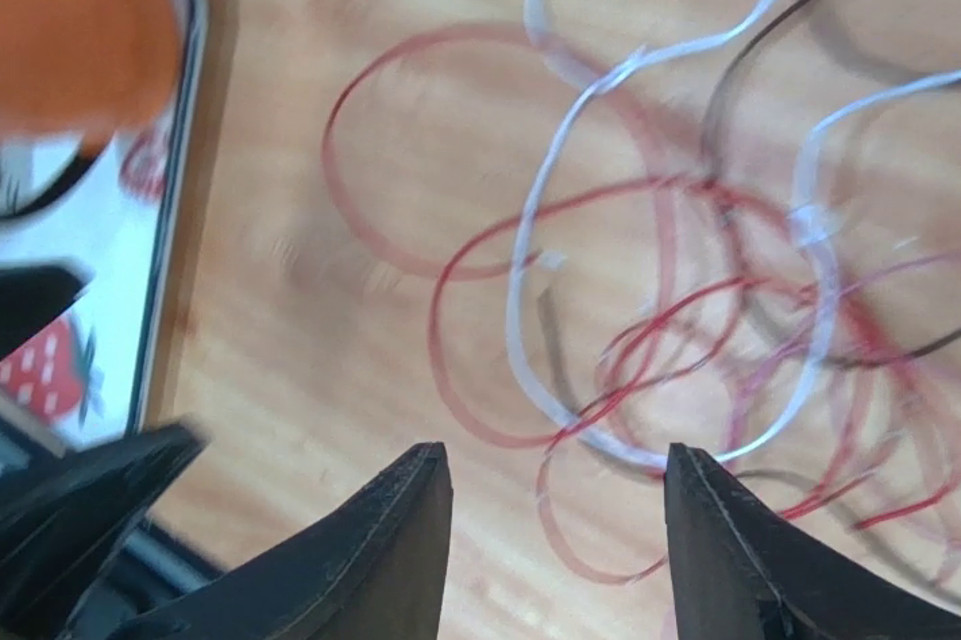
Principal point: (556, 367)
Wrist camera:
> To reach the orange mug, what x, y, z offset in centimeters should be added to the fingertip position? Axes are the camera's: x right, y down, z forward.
(-18.6, -13.0, 14.7)
